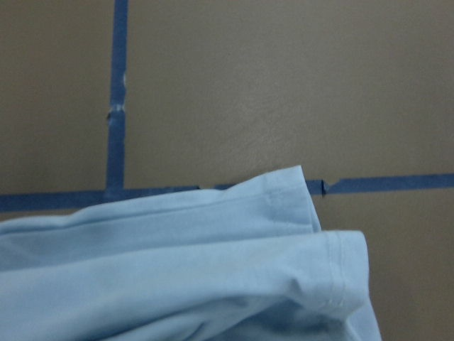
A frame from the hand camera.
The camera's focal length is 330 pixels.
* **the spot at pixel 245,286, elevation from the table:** 0.015 m
